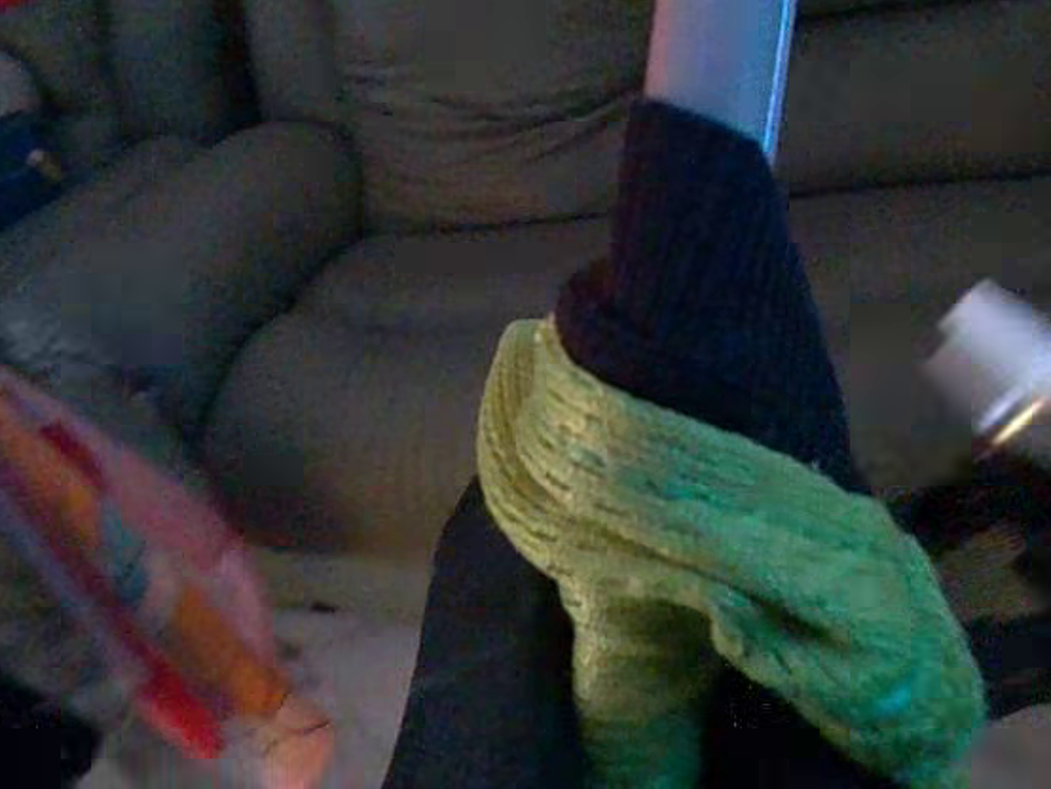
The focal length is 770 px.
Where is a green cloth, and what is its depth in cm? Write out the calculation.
Position in the image: (695, 547)
Edge pixels: (572, 618), (875, 501)
Size in pixels = √((875 - 572)² + (618 - 501)²) = 325 px
Real size ≈ 2.5 cm
Distance from the camera = focal length × real size / size in pixels = 770 × 2.5 / 325 = 5.9 cm
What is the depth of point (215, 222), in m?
0.88
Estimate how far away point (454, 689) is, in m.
0.06
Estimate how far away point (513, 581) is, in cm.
6.5
